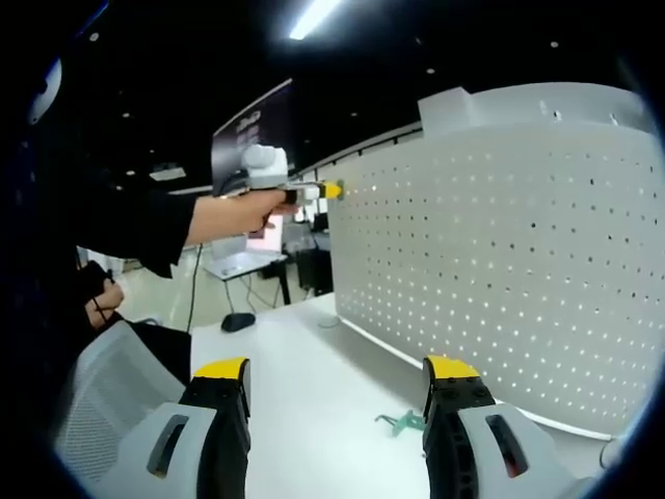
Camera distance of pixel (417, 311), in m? About 0.330 m.
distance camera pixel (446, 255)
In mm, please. Approximately 271 mm.
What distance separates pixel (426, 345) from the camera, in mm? Pixel (426, 345) sits about 319 mm away.
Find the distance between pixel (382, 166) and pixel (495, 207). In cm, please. Close to 19.4 cm.
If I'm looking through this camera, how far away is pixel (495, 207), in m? It's about 0.199 m away.
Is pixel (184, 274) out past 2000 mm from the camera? yes
